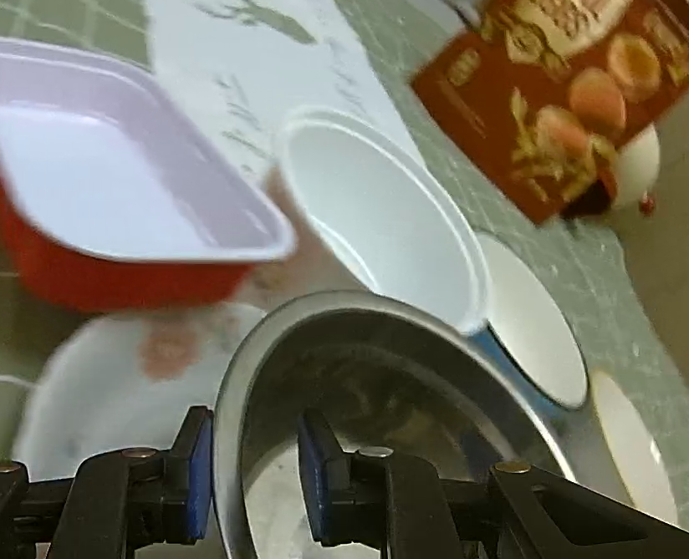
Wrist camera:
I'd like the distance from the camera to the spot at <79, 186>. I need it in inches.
11.2
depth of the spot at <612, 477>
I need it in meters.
0.374
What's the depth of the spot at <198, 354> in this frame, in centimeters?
25.5
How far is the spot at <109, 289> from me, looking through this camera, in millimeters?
204
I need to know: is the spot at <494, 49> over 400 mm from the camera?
yes
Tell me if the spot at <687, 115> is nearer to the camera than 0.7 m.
no
